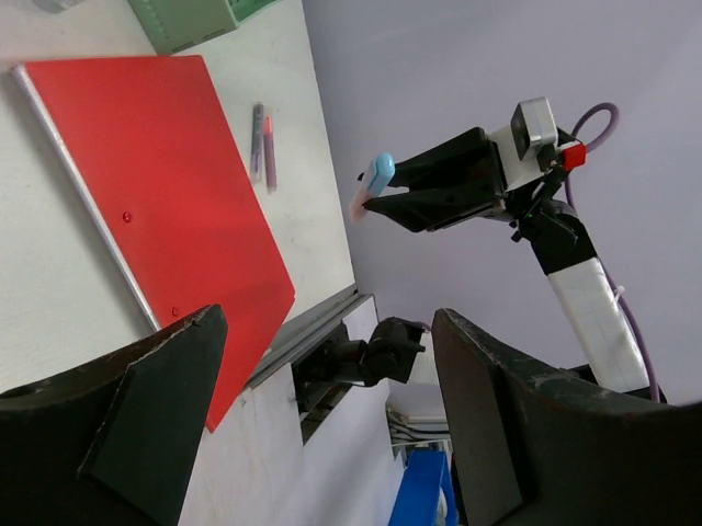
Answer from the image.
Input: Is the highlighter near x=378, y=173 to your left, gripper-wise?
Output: no
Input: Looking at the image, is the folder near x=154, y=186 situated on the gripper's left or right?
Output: left
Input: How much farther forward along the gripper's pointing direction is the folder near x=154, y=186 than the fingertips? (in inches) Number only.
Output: 7.9
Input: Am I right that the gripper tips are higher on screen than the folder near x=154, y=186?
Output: no
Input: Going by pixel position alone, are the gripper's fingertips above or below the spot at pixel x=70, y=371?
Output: above
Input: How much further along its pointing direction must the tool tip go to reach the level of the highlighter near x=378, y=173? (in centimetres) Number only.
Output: 21.1
